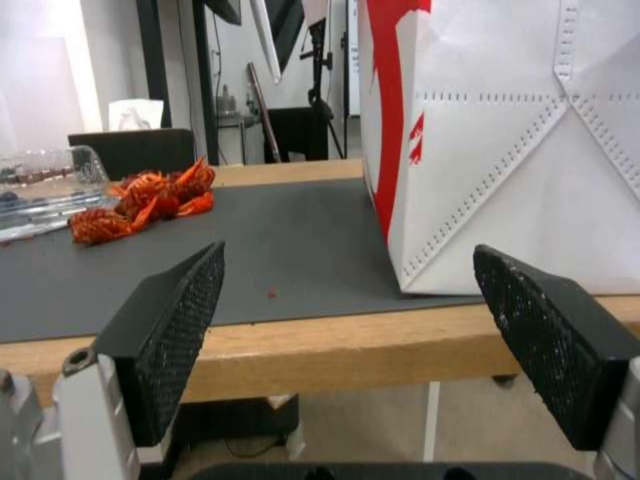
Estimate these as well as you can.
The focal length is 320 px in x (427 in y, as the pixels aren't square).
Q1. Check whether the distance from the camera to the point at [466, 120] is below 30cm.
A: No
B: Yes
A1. B: Yes

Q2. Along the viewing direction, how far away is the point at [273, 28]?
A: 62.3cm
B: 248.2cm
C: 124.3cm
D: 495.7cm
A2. C: 124.3cm

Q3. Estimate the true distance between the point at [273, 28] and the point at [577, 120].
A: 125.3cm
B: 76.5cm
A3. A: 125.3cm

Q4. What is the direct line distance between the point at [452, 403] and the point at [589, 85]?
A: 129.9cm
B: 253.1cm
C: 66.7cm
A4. A: 129.9cm

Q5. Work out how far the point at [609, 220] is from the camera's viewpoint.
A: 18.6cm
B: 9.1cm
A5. A: 18.6cm

